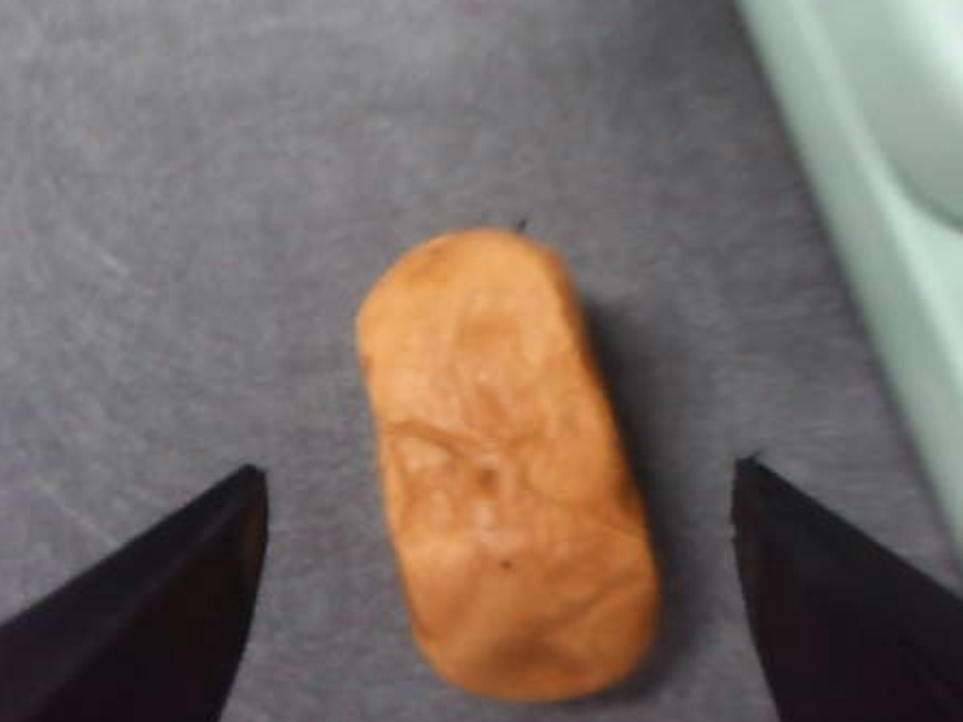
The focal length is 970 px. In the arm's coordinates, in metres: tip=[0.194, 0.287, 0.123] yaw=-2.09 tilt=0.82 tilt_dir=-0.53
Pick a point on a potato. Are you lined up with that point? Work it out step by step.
Potato: pixel (512, 501)
Where the gripper would land if lowered vertically: (496, 566)
Gap right in the picture ≈ 0.003 m
Gap up in the picture ≈ 0.011 m
Picture right, in the arm's axes = (cos(yaw), sin(yaw)) = (cos(-2.09), sin(-2.09)) = (-0.496, -0.868)
Picture up, in the arm's axes = (-sin(yaw), cos(yaw)) = (0.868, -0.496)
Move = gap right × picture right + gap up × picture up = 0.003 × (-0.496, -0.868) + 0.011 × (0.868, -0.496) = (0.008, -0.008) m
Goal = tip + move = (0.194, 0.287) + (0.008, -0.008) = (0.202, 0.279) m
Distance to move = √(0.008² + (-0.008)²) = 0.011 m
Lined up (within 0.02 m)? 0.011 < 0.02, so yes
